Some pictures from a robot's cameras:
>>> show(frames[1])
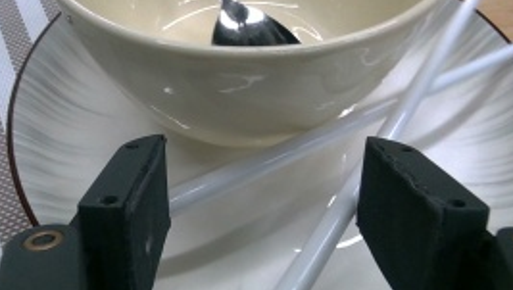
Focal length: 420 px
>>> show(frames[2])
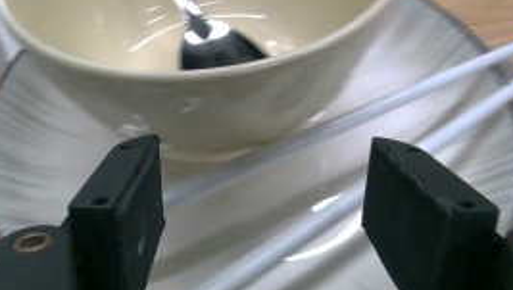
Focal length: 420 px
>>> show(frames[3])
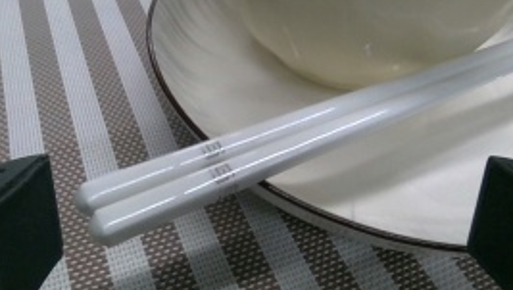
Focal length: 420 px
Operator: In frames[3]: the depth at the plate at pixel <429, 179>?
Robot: 14.7 centimeters.
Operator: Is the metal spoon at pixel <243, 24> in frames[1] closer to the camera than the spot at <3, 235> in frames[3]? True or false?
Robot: False.
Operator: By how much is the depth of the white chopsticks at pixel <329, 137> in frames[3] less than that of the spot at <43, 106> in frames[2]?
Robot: 5.2 centimeters.
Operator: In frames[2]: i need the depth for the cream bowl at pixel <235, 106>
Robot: 10.2 centimeters.
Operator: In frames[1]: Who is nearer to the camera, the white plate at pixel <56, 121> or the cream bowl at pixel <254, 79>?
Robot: The cream bowl.
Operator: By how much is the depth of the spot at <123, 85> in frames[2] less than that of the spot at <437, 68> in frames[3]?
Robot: 3.8 centimeters.
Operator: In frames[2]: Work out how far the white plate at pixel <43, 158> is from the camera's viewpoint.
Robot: 14.9 centimeters.
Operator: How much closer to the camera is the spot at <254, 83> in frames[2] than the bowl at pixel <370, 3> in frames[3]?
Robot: 2.0 centimeters.
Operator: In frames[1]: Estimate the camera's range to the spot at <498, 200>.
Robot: 13.8 centimeters.
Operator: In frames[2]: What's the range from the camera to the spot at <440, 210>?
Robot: 7.2 centimeters.
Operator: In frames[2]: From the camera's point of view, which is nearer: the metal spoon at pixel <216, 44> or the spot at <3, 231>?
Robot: The spot at <3, 231>.
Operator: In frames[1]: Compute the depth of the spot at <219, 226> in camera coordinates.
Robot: 13.9 centimeters.
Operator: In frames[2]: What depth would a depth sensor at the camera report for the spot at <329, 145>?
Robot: 16.7 centimeters.
